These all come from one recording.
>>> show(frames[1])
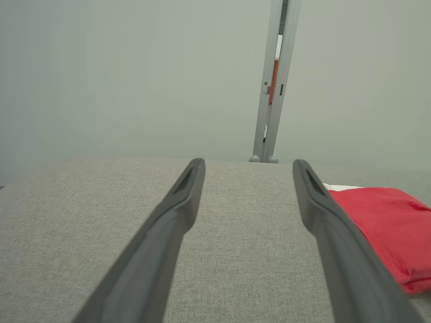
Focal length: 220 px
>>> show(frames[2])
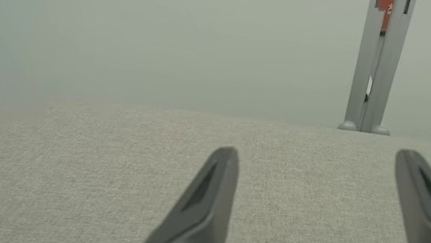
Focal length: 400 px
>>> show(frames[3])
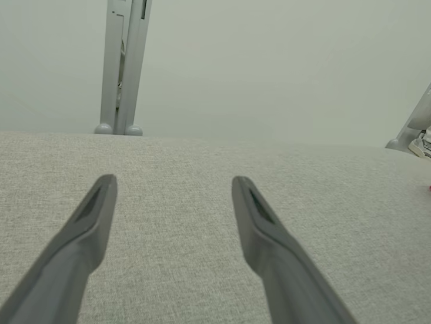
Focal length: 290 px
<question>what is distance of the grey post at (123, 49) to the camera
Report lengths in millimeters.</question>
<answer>566</answer>
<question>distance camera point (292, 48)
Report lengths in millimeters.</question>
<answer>733</answer>
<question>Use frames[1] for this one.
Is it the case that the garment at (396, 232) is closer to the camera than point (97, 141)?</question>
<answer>yes</answer>
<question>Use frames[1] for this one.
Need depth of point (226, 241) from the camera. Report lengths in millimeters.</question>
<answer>270</answer>
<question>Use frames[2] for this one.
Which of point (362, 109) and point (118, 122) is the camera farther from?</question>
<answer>point (362, 109)</answer>
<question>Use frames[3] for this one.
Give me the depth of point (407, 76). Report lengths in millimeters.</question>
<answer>978</answer>
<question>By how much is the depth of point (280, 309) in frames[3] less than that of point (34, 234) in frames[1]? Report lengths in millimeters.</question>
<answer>213</answer>
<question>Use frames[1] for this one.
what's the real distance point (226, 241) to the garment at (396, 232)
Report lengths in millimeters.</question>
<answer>196</answer>
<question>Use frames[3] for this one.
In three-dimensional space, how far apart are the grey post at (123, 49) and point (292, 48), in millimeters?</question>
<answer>404</answer>
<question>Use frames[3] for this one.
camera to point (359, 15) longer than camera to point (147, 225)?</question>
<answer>yes</answer>
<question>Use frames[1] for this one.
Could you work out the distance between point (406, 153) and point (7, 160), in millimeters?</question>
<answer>1507</answer>
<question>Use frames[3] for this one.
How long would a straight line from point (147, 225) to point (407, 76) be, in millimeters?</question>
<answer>1042</answer>
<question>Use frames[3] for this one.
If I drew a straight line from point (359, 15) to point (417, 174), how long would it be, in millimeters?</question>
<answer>476</answer>
